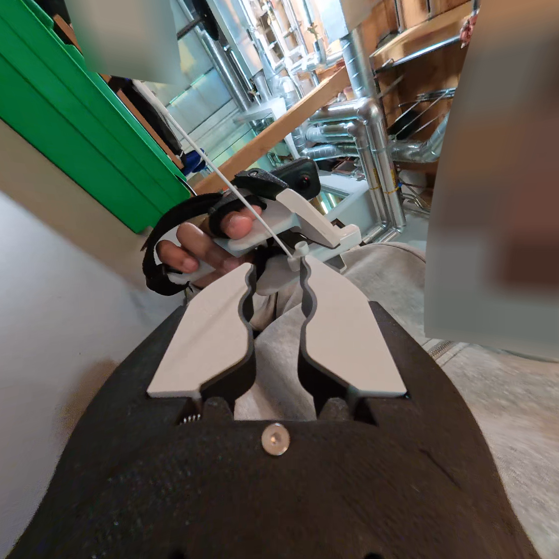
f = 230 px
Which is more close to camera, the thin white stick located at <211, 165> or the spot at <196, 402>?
spot at <196, 402>
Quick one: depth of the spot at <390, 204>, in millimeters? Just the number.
2914
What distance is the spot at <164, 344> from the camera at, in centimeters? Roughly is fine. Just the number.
8
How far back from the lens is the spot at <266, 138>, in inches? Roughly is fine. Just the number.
105
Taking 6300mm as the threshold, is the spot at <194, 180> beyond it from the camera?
No
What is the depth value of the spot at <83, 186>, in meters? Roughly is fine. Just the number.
0.30
